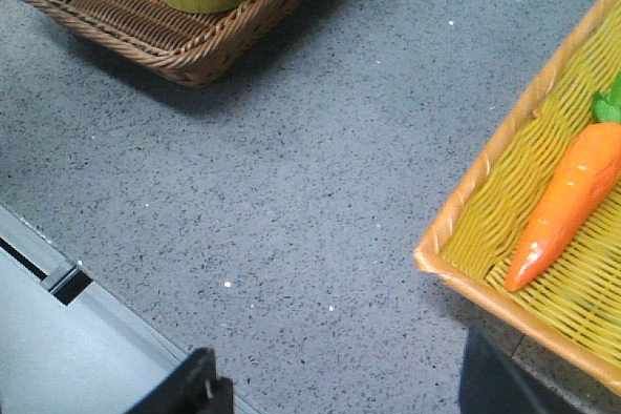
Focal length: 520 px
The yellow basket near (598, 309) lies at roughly 32.2 cm from the camera.
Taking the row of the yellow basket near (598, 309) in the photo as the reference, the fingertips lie below it.
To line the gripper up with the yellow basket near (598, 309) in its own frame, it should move 16.0 cm right and 8.2 cm down.
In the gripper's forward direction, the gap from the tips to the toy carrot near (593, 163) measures 23.6 cm.
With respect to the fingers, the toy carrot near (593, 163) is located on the right.
